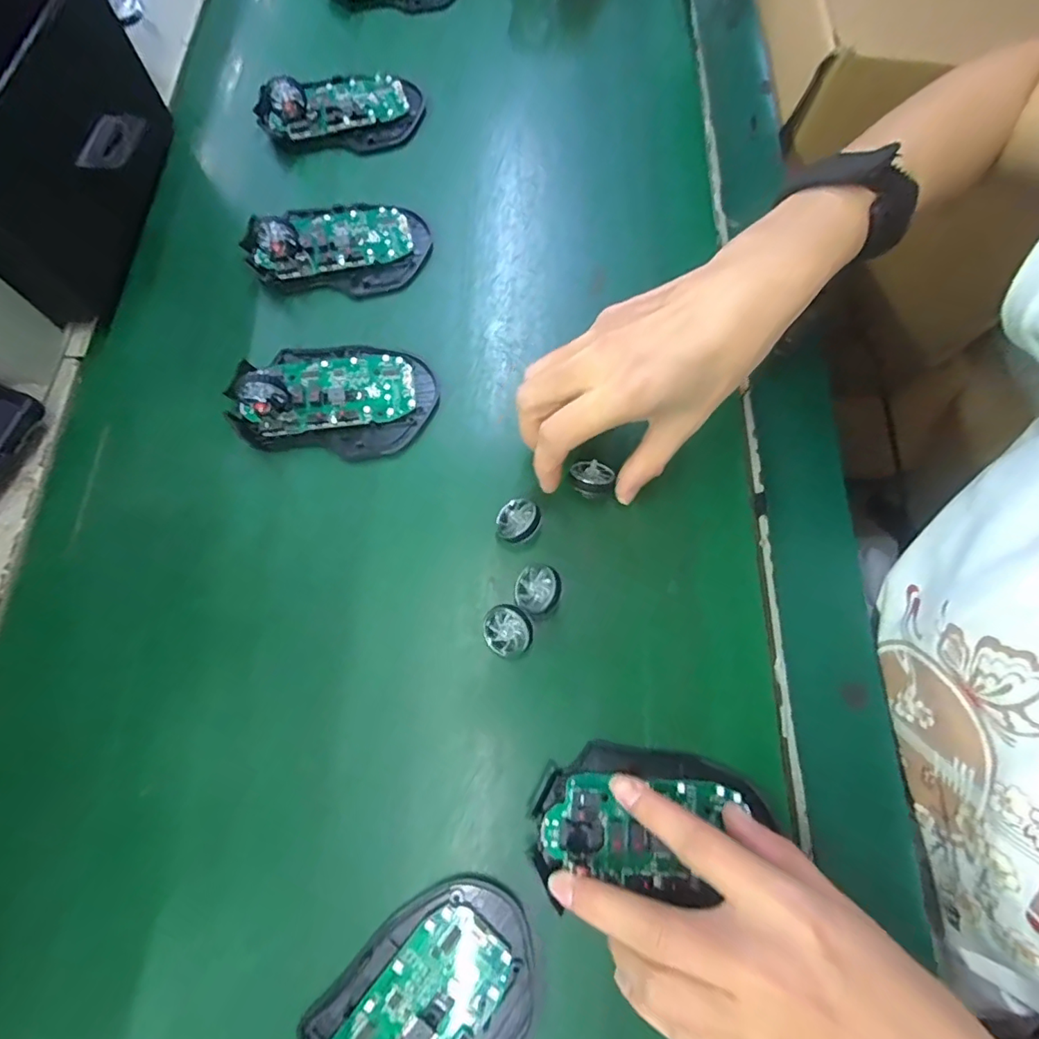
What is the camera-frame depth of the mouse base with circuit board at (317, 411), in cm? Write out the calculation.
Opposite edges: (223, 395), (439, 395)
Actual span parallel to the image plane ~ 12.4 cm
Apparent span = 439 - 223 = 216 px
Focal length ~ 530 px
Distance from the camera = focal length * actual span / apparent span = 530 * 12.4 / 216 = 30.4 cm
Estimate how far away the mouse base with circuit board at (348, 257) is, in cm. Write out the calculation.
Opposite edges: (246, 261), (432, 240)
Actual span parallel to the image plane ~ 12.3 cm
Apparent span = sqrt((432 - 246)**2 + (261 - 240)**2) = 187 px
Distance from the camera = focal length * actual span / apparent span = 530 * 12.3 / 187 = 34.9 cm
